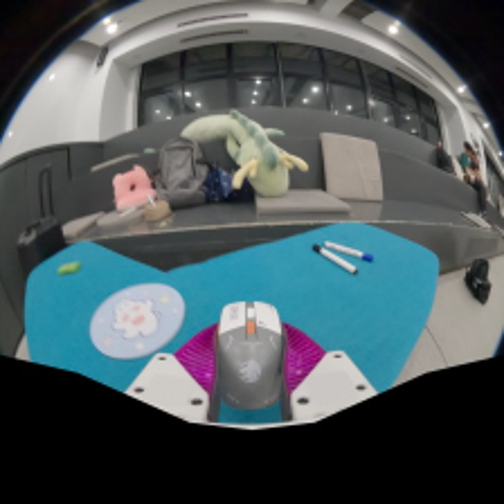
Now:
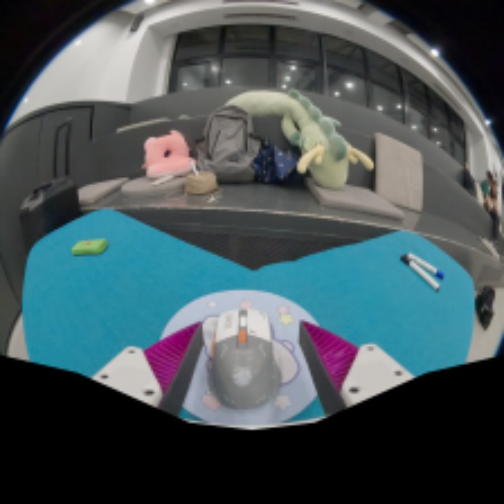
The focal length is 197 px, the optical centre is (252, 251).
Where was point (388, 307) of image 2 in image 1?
[266, 291]
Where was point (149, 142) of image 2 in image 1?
[117, 179]
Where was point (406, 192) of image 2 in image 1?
[361, 184]
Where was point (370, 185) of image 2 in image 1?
[321, 185]
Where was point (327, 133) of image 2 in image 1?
[260, 146]
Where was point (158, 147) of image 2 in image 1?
[124, 182]
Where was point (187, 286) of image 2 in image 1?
[119, 286]
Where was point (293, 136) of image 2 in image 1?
[236, 154]
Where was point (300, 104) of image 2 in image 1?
[239, 123]
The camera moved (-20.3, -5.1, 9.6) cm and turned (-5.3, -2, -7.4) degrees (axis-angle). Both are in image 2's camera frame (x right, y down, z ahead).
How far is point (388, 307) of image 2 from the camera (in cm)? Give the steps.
Match in image 1: (266, 291)
Lens distortion: too large to triangulate
Depth by eye ≈ 26.8 cm
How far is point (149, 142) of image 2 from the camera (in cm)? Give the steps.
Match in image 1: (117, 179)
Lens distortion: too large to triangulate
Depth by eye ≈ 90.8 cm
